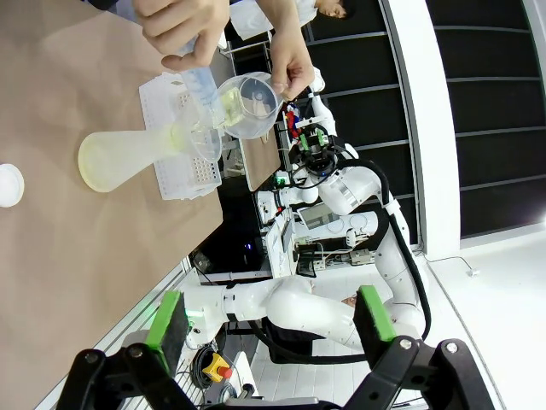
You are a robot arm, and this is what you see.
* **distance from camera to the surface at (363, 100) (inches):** 180.5
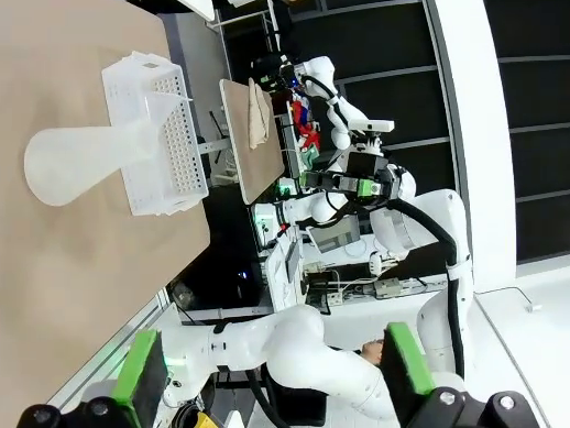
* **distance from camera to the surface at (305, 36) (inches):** 185.7
